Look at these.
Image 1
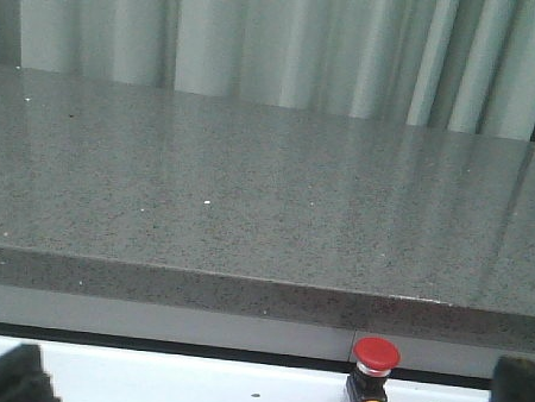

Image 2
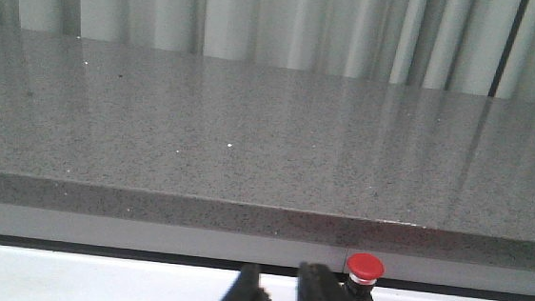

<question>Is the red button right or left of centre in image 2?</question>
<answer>right</answer>
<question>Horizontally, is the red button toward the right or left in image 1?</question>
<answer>right</answer>
